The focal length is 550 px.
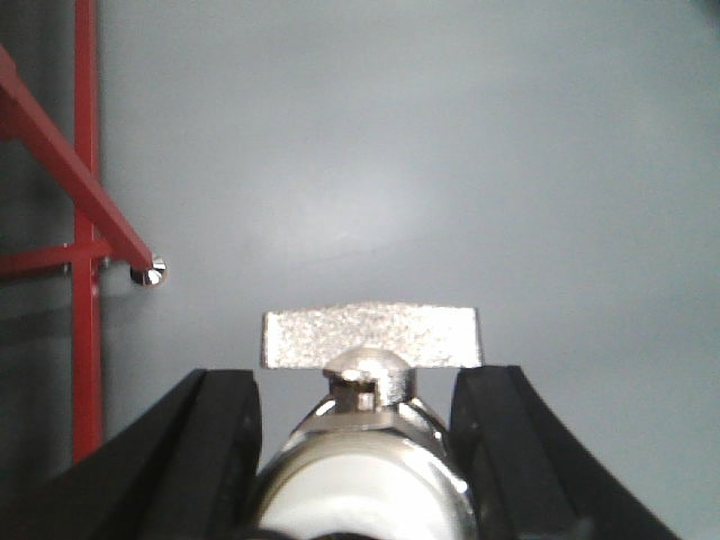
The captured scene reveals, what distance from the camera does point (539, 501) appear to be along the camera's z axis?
97mm

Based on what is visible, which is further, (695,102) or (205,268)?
(695,102)

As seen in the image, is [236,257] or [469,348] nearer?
[469,348]

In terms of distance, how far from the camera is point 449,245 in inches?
49.17

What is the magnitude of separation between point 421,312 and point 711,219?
130.6 cm

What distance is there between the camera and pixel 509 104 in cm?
139.3

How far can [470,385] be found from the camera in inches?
5.47

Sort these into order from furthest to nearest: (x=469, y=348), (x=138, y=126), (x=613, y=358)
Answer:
(x=138, y=126)
(x=613, y=358)
(x=469, y=348)

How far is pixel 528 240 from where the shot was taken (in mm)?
1248

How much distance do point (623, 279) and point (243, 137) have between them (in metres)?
0.935

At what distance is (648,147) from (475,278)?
1.782ft

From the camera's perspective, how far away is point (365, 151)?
135.6 cm

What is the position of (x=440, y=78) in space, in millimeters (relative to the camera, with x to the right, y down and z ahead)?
(241, -431, 1435)

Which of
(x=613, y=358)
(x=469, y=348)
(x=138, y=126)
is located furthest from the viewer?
(x=138, y=126)

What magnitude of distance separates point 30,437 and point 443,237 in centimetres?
94.1

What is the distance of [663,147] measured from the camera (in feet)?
4.363

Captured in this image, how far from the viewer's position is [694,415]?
1.093 meters

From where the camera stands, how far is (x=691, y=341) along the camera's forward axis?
1.147 m

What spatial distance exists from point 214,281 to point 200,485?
3.799ft

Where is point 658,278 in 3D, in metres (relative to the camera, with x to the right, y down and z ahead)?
(0.669, 0.071, 1.202)

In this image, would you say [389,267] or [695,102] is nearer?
[389,267]

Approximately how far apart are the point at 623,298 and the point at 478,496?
121.3cm

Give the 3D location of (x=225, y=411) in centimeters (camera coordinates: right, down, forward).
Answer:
(-2.8, 3.9, 13.1)
